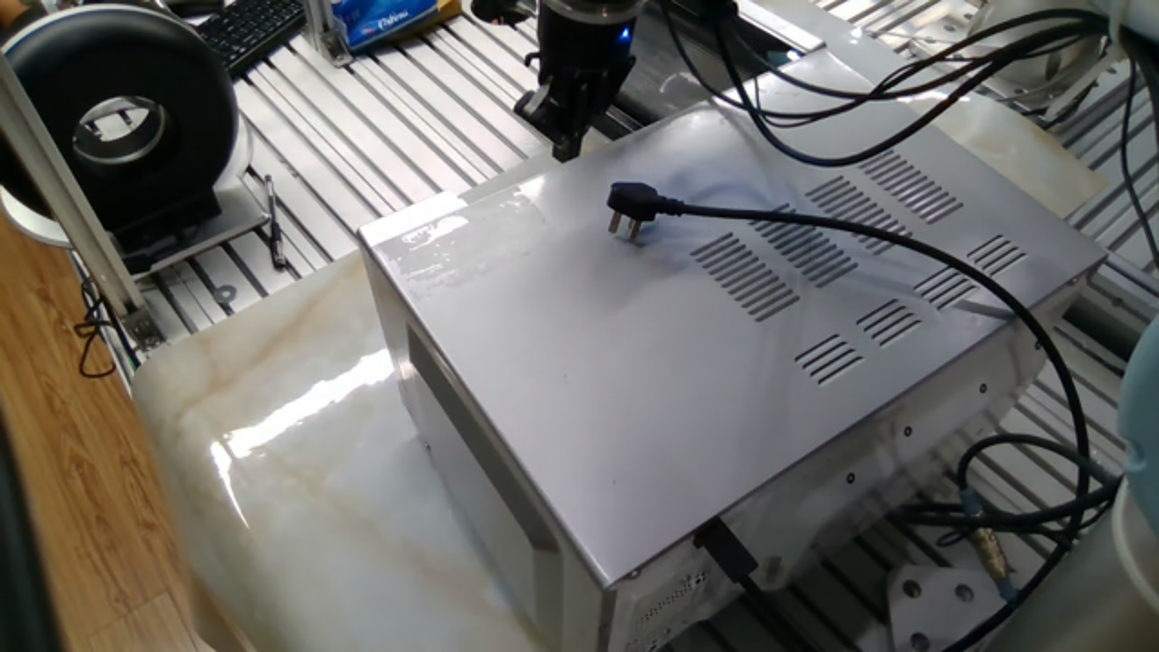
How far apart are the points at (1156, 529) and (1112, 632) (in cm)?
6.4
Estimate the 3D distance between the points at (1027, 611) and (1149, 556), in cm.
9.8
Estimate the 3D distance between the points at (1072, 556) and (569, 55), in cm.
46.2
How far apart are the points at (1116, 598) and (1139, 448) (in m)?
0.089
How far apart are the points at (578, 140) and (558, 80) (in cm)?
9.3
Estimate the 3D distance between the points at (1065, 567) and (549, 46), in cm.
47.7
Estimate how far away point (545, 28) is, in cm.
62.4
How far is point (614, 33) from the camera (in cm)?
61.6
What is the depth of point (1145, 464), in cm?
25.6
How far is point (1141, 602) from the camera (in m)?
0.299
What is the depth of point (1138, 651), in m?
0.308
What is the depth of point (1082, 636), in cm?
33.4
